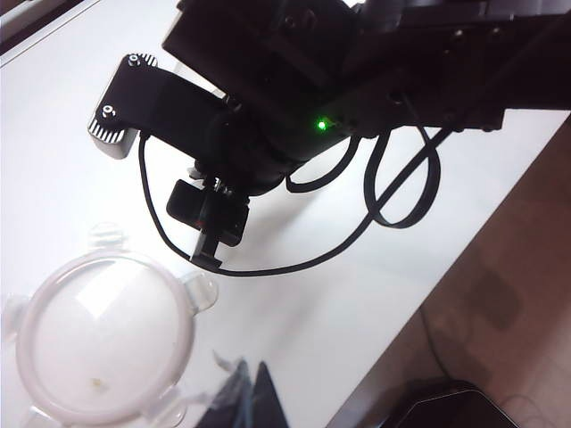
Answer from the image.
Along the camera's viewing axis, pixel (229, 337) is 15.2 inches out.
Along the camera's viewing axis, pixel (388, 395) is 42.0 inches out.
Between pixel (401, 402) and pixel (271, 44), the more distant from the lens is pixel (401, 402).
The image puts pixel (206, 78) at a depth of 7.8 inches.
